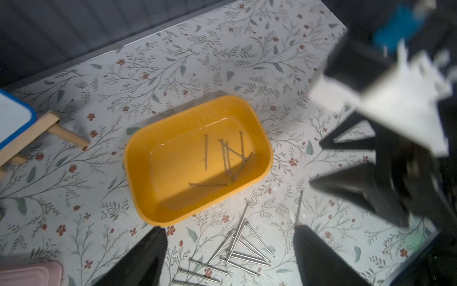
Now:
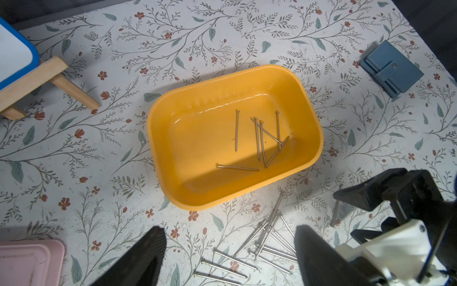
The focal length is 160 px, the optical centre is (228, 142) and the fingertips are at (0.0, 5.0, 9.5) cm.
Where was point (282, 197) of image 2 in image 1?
[248, 206]
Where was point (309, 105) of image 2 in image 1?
[259, 125]
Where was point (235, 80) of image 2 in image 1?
[202, 110]
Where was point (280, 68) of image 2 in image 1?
[235, 98]
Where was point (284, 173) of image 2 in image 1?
[245, 185]
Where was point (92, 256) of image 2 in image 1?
[85, 273]
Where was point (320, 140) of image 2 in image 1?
[270, 153]
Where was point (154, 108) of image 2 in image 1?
[131, 142]
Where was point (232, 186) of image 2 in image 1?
[202, 200]
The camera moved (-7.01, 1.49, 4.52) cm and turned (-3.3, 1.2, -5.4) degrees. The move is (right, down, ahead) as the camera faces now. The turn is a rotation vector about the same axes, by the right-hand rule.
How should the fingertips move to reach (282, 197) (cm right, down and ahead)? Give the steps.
In image 1: (248, 206)
Lens distortion: small
With the camera's turn undone = (248, 206) rotated by (3.3, -1.2, 5.4) degrees = (239, 197)
Parallax in x = 239 - 282 = -43 px
Pixels from centre = 239 - 228 = 11 px
Depth = (focal length * move right - pixels from centre * move ahead) / parallax = (160 * (-7.01) - 11 * 4.52) / (-43) = (-1121.6 - 49.72) / (-43) = -1171.32 / (-43) = 27.2 cm
Right of the camera ≈ 9.2 cm
Down from the camera ≈ 8.6 cm
From the fingertips = (right, down, depth) - fingertips = (9.2, 8.6, 27.2) - (0.0, 5.0, 9.5) = (9.2, 3.6, 17.7) cm
Between the fingers? no
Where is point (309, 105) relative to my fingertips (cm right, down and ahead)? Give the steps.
In image 1: (259, 125)
Lens distortion: small
With the camera's turn undone = (259, 125) rotated by (3.3, -1.2, 5.4) degrees = (258, 119)
Parallax in x = 258 - 309 = -51 px
Pixels from centre = 258 - 228 = 30 px
Depth = (focal length * move right - pixels from centre * move ahead) / parallax = (160 * (-7.01) - 30 * 4.52) / (-51) = (-1121.6 - 135.6) / (-51) = -1257.2 / (-51) = 24.7 cm
Right of the camera ≈ 12.5 cm
Down from the camera ≈ -5.4 cm
From the fingertips = (right, down, depth) - fingertips = (12.5, -5.4, 24.7) - (0.0, 5.0, 9.5) = (12.5, -10.4, 15.2) cm
Between the fingers? no
